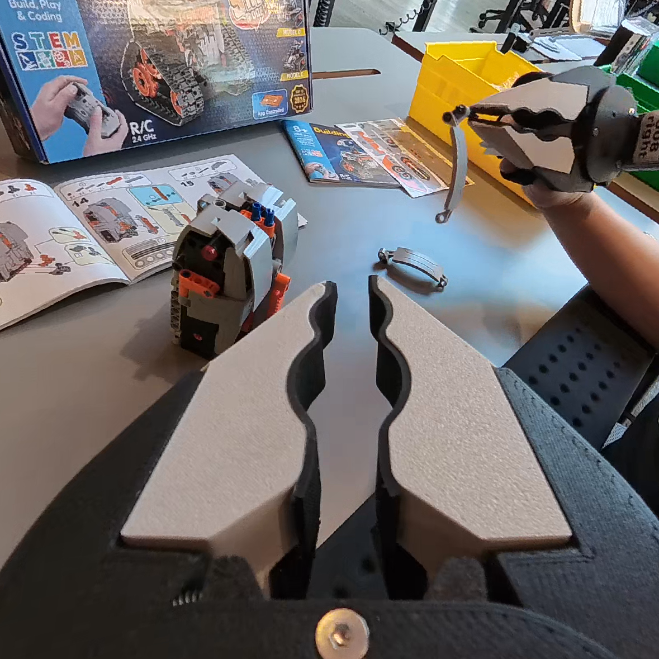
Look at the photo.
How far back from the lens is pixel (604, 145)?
roughly 34.7 cm
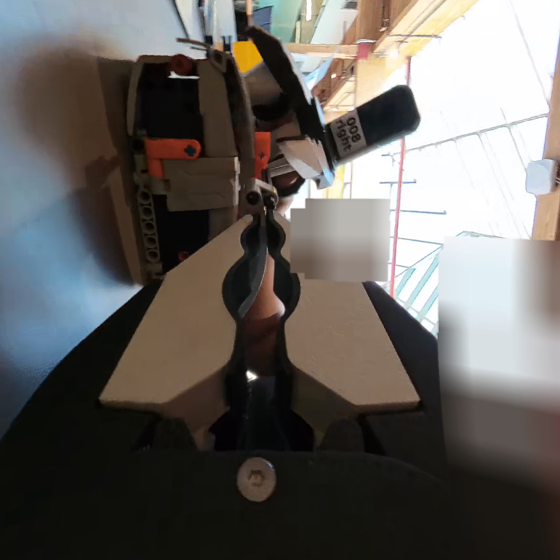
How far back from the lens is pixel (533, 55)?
roughly 413.1 cm
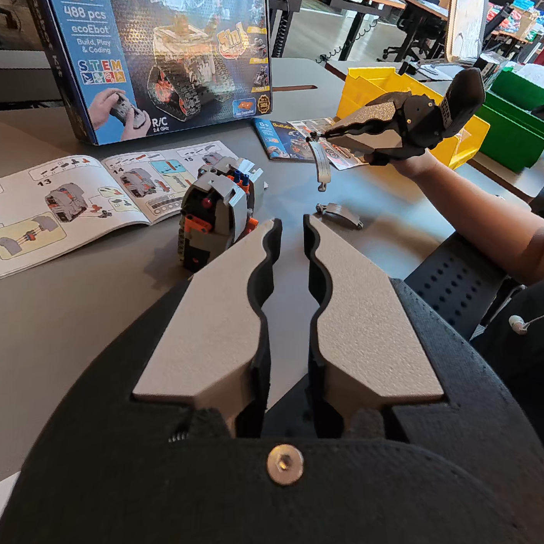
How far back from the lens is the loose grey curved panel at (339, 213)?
roughly 44.3 cm
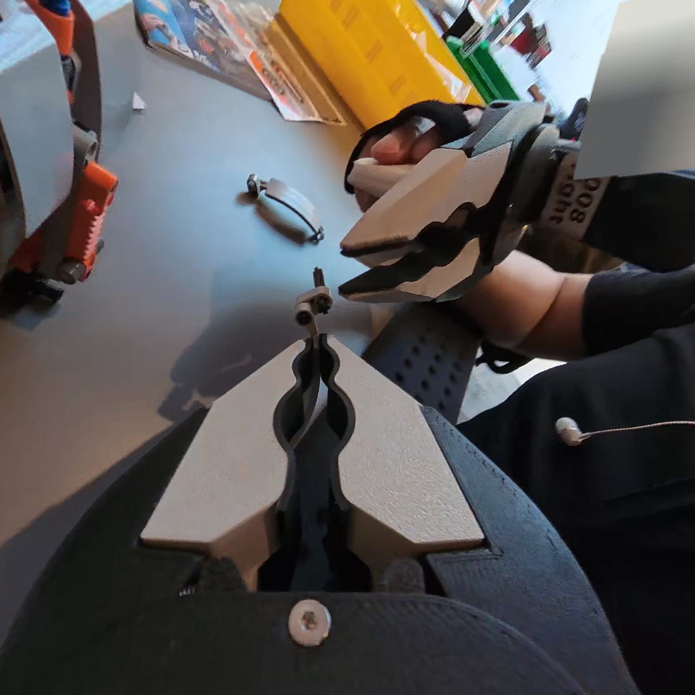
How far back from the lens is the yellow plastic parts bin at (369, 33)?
roughly 46.3 cm
